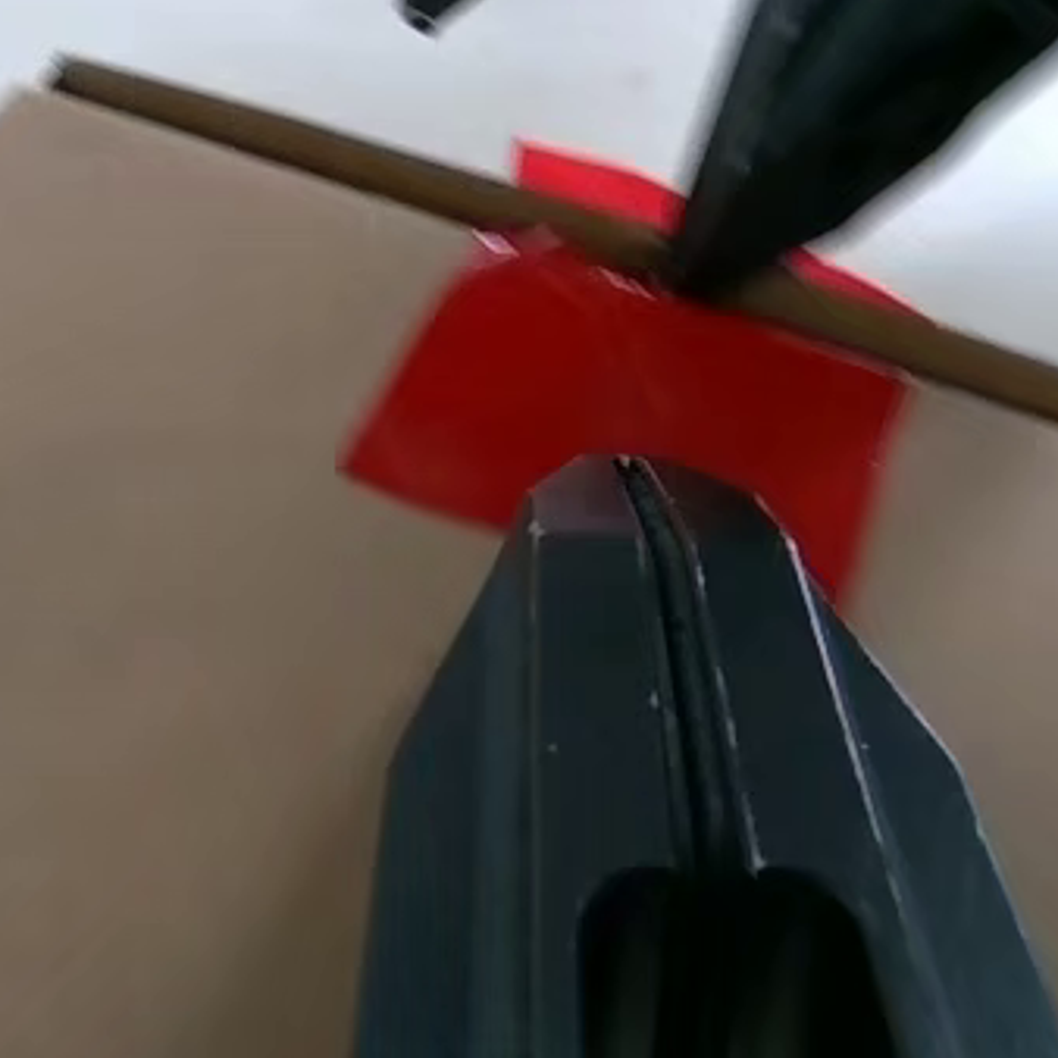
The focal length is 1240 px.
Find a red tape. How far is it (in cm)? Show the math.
Position in the image: (546, 361)
Opposite edges: (411, 346), (870, 513)
Size in the image = √((870 − 411)² + (513 − 346)²) = 488 px
Real size ≈ 4.3 cm
Distance = focal length × real size / size in the image = 1240 × 4.3 / 488 = 10.9 cm
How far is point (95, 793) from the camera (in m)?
0.089
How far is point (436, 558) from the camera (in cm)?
10.0
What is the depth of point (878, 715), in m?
0.064
